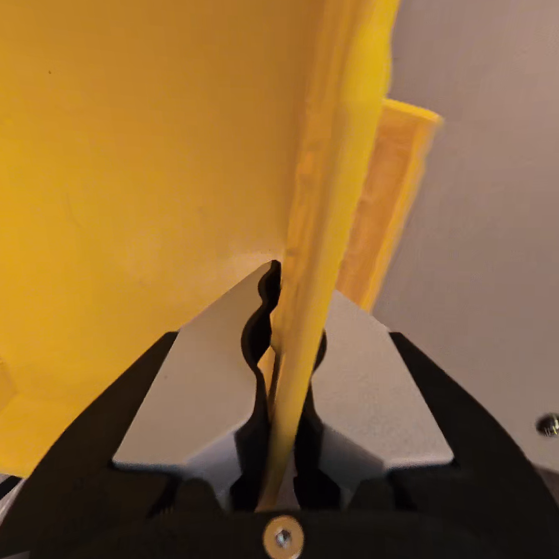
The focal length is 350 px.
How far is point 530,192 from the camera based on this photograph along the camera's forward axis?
13.96 inches

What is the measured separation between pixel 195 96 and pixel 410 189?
7.65 inches

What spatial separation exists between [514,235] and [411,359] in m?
0.365

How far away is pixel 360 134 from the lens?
0.169 ft

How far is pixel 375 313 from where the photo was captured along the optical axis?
0.417 meters

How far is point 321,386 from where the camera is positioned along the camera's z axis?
78 millimetres

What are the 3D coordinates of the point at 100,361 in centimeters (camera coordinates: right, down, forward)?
(-10.6, 4.9, 21.1)

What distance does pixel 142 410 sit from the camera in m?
0.074

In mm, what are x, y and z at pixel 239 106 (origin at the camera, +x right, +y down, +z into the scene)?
(-14, -66, 138)

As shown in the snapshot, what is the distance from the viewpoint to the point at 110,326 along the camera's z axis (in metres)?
0.197

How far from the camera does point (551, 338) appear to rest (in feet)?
1.297

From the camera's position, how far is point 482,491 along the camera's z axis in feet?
0.186

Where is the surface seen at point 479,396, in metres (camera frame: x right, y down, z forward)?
(0.255, 0.149, 0.430)

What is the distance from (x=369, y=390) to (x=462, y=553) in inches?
1.32

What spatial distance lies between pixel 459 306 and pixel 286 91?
352 mm

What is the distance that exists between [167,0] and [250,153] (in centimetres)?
5.5

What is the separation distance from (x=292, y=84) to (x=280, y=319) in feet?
0.290

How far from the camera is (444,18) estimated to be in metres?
0.324
